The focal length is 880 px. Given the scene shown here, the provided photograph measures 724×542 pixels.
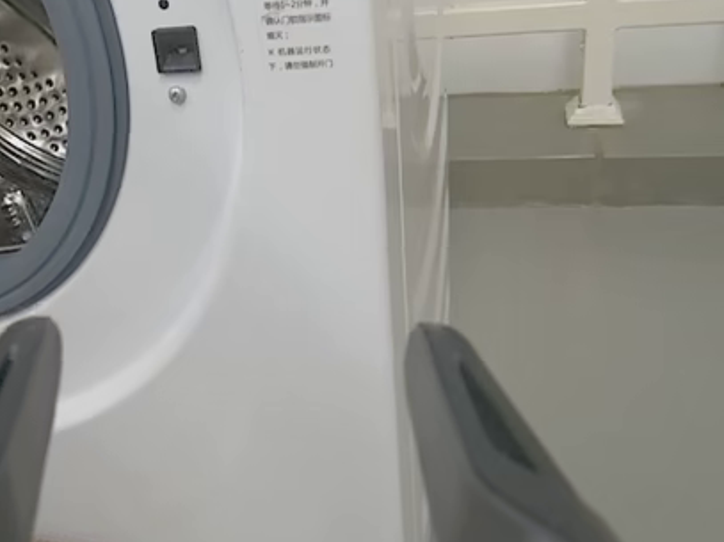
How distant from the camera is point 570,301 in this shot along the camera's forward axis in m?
0.993

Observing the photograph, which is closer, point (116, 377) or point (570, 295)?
point (116, 377)

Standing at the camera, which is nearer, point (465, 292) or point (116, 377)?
point (116, 377)

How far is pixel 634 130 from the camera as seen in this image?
1.158 metres

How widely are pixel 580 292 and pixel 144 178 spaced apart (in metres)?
0.673

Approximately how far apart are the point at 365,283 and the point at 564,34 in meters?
0.880

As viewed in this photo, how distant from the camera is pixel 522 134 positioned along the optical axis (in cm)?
116.2

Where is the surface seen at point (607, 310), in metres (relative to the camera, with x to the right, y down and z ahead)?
(0.248, 0.040, 0.969)

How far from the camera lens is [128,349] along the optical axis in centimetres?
48.5

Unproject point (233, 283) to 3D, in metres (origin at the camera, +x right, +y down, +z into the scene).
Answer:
(-0.064, 0.007, 0.430)

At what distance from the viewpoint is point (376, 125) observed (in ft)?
1.237

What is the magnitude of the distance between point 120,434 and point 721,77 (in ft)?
3.416

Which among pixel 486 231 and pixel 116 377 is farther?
pixel 486 231

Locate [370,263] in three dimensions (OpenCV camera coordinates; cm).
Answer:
(0.3, -0.3, 41.2)

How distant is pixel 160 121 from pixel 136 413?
17.5 cm

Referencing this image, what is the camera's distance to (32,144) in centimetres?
78.6

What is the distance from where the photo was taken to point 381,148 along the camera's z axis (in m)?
0.383

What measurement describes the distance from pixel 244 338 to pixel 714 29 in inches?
39.26

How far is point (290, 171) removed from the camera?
39.2 cm

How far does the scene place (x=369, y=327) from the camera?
431mm

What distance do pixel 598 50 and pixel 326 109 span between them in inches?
33.12
